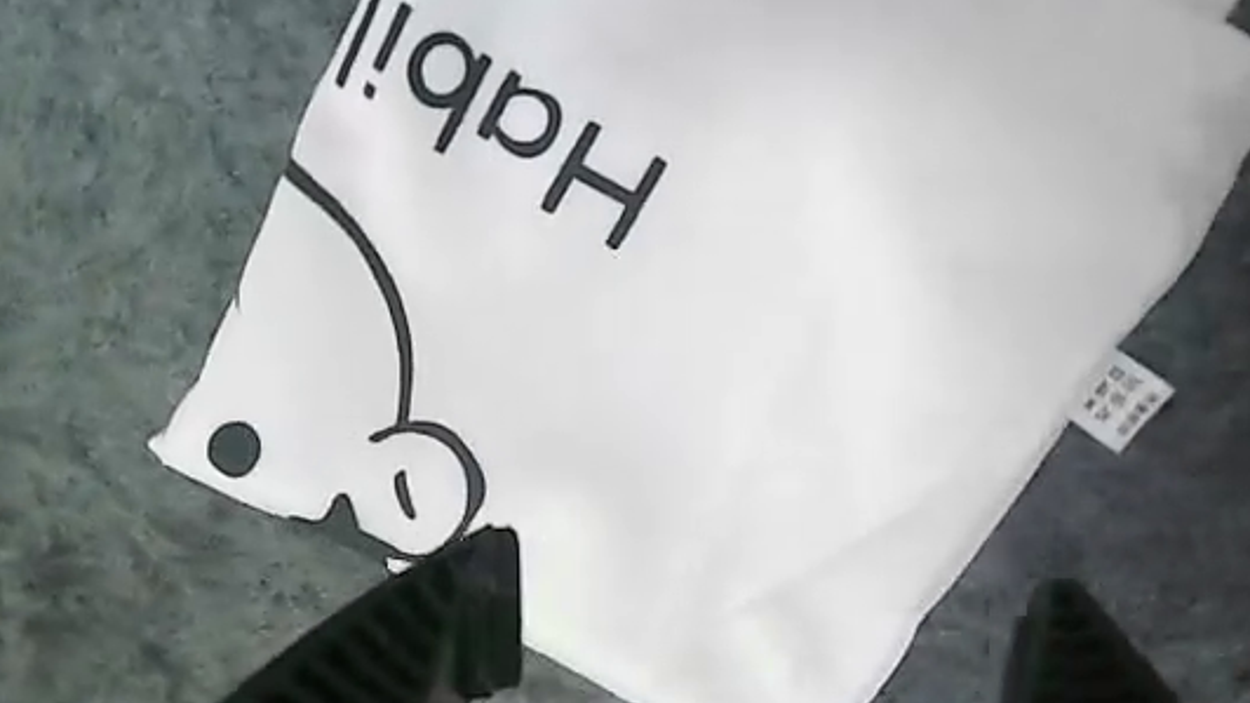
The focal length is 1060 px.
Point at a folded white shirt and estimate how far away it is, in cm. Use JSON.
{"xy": [767, 224], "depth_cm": 21.2}
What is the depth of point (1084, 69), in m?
0.193
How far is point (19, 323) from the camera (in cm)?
25.5
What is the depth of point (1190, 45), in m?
0.189
